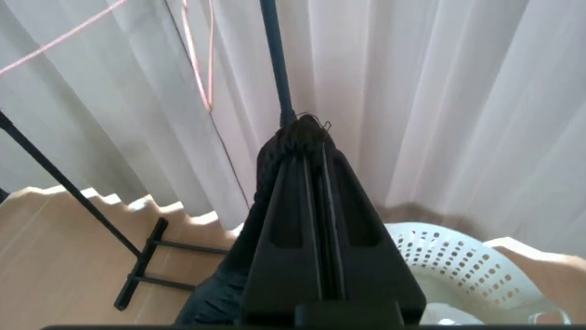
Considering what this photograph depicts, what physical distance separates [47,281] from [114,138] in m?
0.748

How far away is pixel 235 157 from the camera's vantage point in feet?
3.536

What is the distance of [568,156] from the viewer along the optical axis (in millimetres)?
772

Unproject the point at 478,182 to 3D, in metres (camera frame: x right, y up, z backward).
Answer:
(0.563, -0.053, -0.917)

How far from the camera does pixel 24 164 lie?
1439 mm

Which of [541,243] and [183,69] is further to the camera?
[541,243]

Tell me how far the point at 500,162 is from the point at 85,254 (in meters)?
1.662

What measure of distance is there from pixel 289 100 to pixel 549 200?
2.997 ft

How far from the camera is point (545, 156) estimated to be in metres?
0.787

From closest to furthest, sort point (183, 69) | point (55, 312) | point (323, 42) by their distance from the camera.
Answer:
point (323, 42) → point (183, 69) → point (55, 312)

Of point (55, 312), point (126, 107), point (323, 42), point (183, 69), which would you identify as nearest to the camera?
point (323, 42)

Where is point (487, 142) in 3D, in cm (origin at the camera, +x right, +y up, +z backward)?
(50.4, 5.8, -78.4)

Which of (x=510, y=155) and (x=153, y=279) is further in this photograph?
(x=153, y=279)

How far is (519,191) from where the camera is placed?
919 mm

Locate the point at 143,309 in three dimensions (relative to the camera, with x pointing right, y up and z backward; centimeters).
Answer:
(-58.4, -56.3, -117.5)

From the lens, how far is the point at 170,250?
1.327m

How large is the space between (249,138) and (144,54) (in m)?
0.376

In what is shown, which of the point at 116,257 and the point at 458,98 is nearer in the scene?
the point at 458,98

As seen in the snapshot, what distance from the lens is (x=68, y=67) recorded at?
0.896 metres

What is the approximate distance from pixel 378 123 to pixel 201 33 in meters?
0.524

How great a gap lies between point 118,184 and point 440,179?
1371 millimetres

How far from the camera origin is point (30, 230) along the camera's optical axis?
149.9 centimetres

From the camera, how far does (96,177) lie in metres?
1.408
